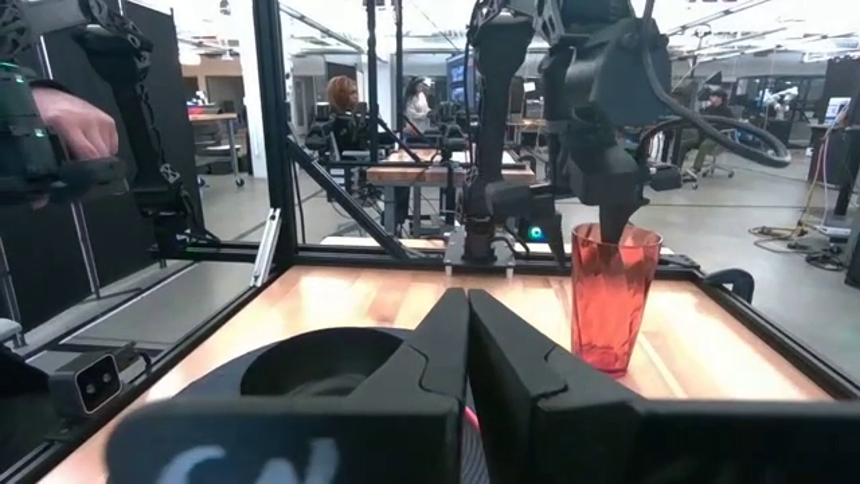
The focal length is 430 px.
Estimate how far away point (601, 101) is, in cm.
35.2
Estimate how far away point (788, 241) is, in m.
3.29
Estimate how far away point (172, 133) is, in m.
3.02
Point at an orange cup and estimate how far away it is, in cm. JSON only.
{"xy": [614, 296], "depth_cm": 47.8}
